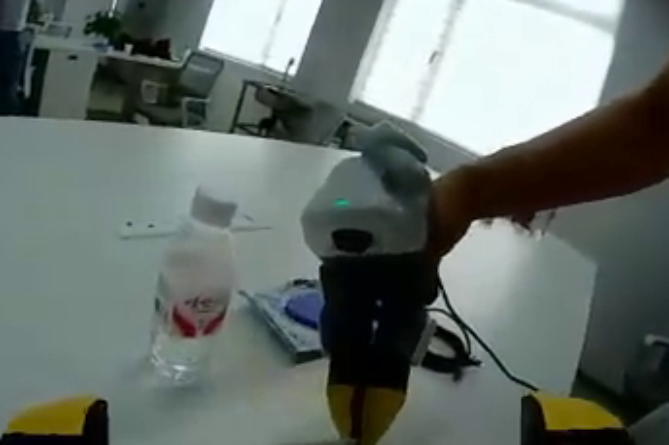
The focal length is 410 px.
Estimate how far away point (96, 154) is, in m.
0.763
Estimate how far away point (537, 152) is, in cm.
29.1
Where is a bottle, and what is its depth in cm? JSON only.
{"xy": [197, 271], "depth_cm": 28.9}
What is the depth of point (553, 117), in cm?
220.0
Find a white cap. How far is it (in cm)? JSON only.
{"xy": [211, 208], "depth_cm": 28.1}
